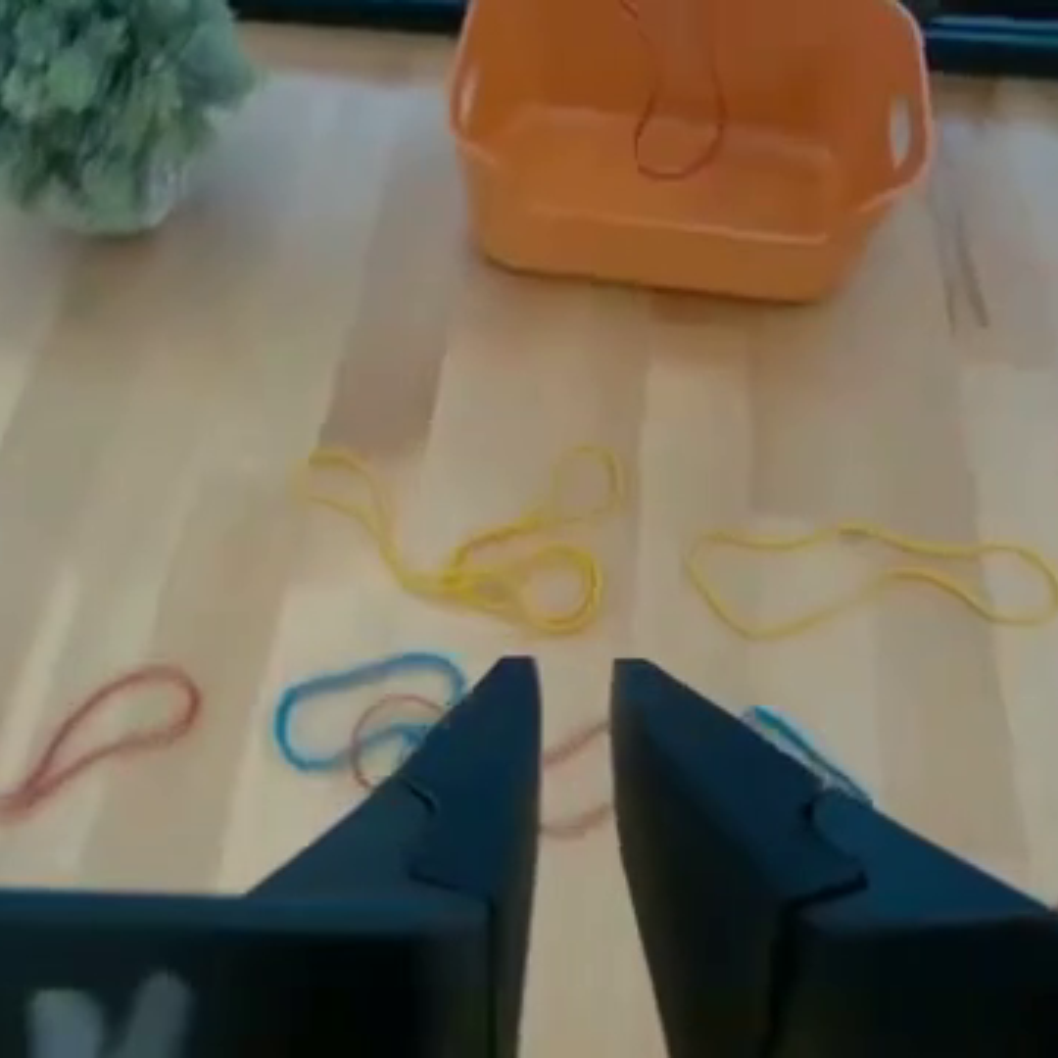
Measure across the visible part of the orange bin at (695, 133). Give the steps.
Physical span ~ 19.6 cm
Edge pixels: (459, 149), (930, 149)
Span in pixels = 930 - 459 = 471 px
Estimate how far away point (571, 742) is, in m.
0.352
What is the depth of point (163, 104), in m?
0.387
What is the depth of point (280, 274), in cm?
46.4
